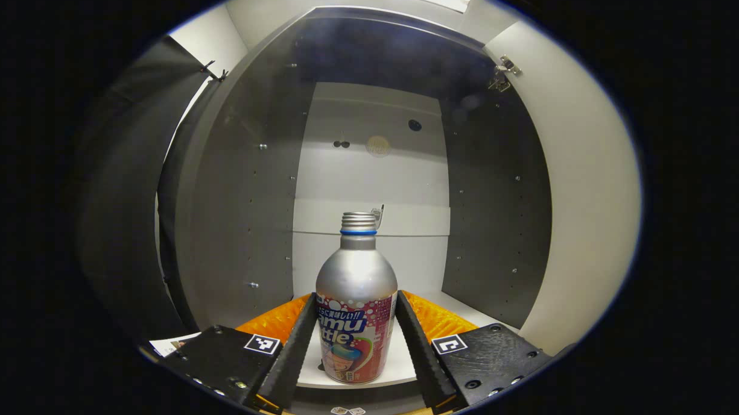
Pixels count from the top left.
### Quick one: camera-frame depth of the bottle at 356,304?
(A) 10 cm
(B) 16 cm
A

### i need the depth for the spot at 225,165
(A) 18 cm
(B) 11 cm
B

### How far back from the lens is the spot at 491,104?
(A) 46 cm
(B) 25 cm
B

